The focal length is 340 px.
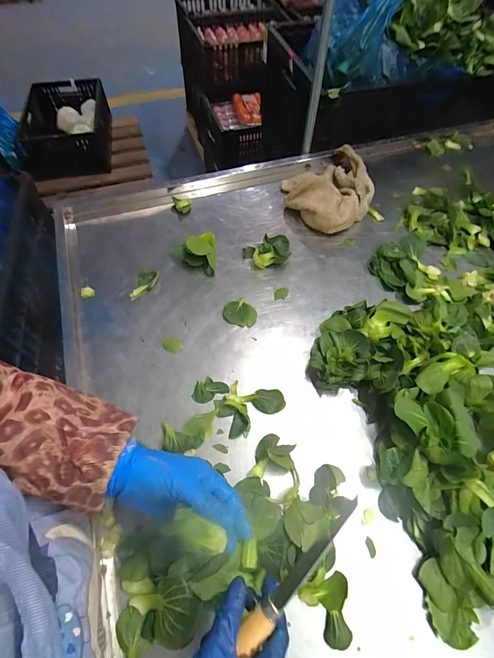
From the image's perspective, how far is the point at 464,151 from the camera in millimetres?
819

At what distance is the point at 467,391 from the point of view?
1.386 feet

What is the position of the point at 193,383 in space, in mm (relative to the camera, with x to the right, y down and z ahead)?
(-80, 81, 508)

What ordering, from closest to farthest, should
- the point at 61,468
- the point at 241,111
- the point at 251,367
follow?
the point at 61,468, the point at 251,367, the point at 241,111

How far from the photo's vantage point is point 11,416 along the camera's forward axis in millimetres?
293

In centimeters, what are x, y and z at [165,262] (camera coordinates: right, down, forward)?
(-15.0, -12.3, 62.6)

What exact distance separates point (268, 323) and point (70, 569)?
1.310ft

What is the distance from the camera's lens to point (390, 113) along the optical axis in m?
0.79

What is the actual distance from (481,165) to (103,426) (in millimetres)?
970

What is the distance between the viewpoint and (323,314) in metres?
0.58

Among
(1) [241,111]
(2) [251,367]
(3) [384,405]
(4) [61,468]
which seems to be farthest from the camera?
(1) [241,111]

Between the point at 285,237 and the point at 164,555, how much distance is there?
1.770ft

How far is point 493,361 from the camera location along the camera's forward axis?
467 millimetres

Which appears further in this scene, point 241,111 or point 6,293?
point 241,111

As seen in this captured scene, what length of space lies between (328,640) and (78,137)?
1.93m

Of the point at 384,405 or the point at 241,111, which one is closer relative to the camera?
the point at 384,405

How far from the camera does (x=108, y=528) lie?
416mm

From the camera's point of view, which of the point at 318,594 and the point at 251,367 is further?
the point at 251,367

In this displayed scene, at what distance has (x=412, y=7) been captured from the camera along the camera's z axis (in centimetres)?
69.6

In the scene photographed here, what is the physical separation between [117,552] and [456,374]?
46.5 cm

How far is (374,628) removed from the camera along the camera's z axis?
1.222ft

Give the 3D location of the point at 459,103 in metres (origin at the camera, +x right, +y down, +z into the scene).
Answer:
(0.499, -0.529, 0.798)

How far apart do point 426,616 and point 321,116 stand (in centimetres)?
85.8
